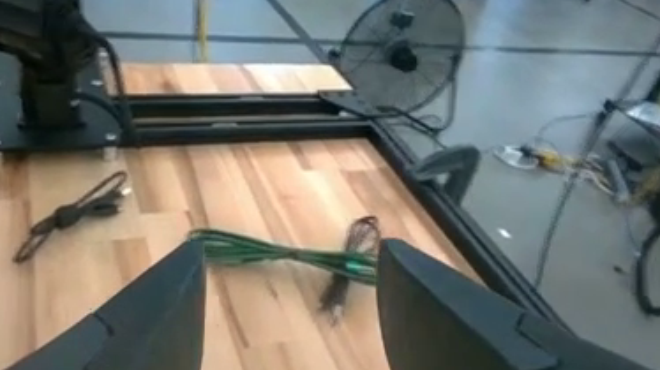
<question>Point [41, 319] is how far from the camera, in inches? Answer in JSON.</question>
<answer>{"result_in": 15.1}</answer>
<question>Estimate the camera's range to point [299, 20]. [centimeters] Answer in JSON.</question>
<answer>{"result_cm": 337.3}</answer>
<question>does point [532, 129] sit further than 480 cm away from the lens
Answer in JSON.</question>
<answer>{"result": false}</answer>
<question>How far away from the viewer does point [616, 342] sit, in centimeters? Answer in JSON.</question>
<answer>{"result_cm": 190.0}</answer>
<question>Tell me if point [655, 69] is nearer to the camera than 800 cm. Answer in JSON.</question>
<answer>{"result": true}</answer>
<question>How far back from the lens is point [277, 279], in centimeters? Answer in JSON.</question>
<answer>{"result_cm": 48.4}</answer>
